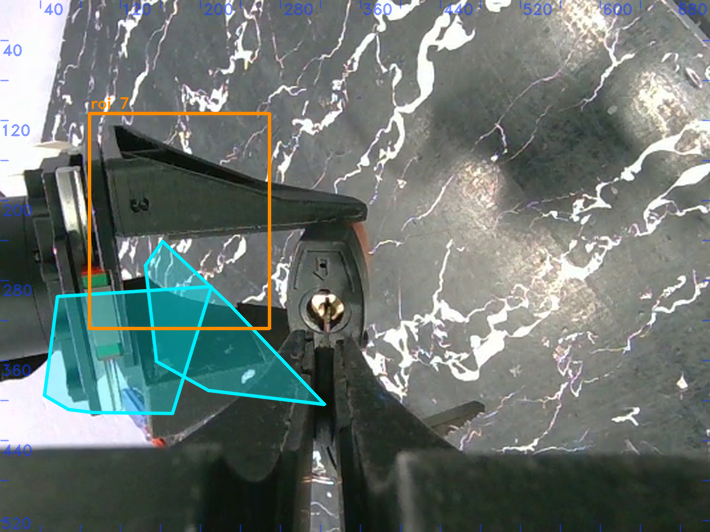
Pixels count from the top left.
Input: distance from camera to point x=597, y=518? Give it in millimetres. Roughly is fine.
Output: 32
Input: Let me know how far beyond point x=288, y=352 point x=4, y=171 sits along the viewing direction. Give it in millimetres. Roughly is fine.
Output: 678
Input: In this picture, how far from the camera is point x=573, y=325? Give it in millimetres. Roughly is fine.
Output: 309
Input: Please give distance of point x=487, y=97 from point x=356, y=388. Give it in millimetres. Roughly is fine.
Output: 248
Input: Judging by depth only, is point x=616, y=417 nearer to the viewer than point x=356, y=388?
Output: Nope
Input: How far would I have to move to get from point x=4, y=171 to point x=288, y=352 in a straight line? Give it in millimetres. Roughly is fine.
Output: 849
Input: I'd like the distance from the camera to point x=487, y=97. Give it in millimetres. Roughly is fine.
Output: 311
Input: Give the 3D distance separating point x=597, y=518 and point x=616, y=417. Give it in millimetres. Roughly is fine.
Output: 308
